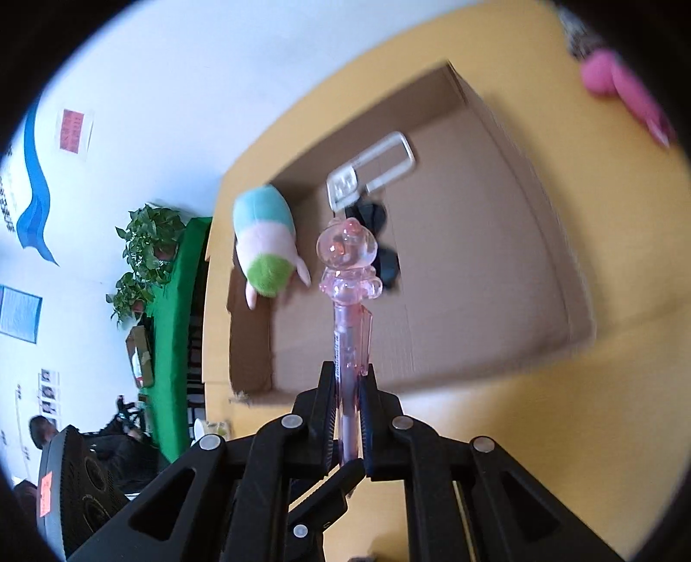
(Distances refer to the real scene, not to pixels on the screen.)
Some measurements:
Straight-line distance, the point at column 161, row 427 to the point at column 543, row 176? About 154.1 cm, straight-line.
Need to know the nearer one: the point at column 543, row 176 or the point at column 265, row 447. The closer one is the point at column 265, row 447.
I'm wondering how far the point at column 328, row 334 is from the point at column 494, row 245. Looks like 23.0 cm.
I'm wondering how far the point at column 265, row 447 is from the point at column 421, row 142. It comes to 37.5 cm.
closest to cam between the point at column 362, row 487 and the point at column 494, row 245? That's the point at column 494, row 245.
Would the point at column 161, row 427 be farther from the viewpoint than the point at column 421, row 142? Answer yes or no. Yes.
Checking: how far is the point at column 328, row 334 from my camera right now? Somewhere near 34.9 cm.
